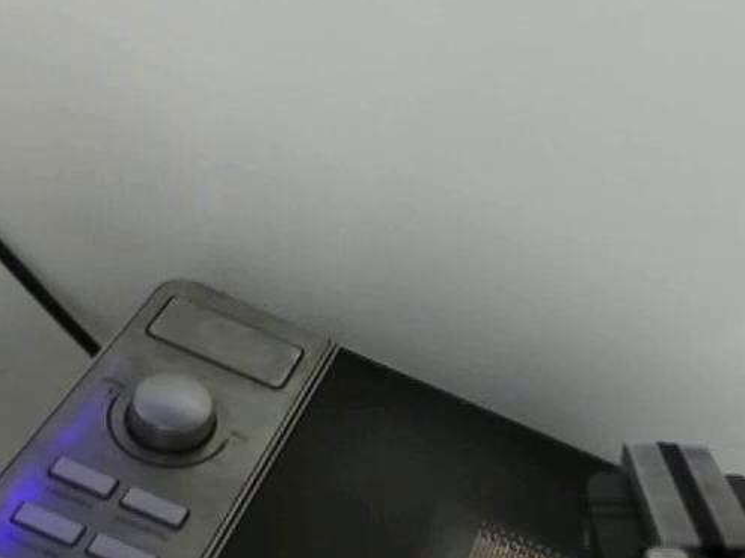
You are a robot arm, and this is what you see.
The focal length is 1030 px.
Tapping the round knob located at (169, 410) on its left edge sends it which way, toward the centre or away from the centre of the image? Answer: toward the centre
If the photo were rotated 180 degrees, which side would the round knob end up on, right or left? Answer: right
